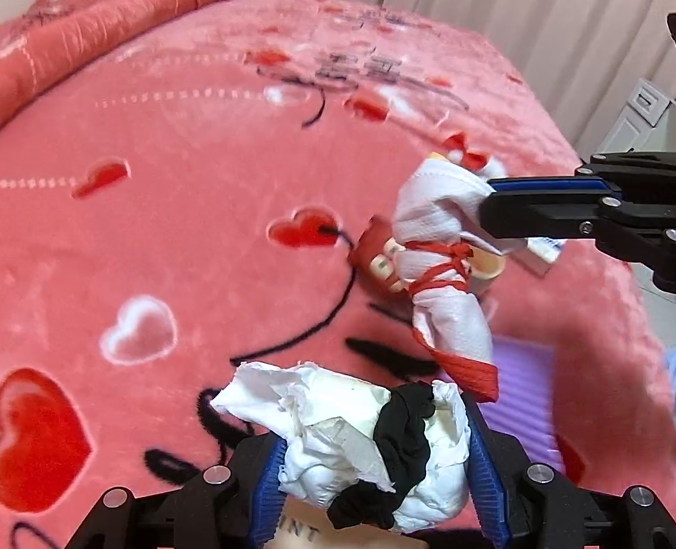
Relative to the camera, the point at (274,31) sits at a depth of 64 cm.
The distance from the camera to the point at (258,495) is 7 cm.
The distance between the lens and the point at (243,491) is 7 cm.
In this image, the depth of the point at (449,34) is roughly 88 cm.
The point at (243,430) sits 16 cm from the camera.
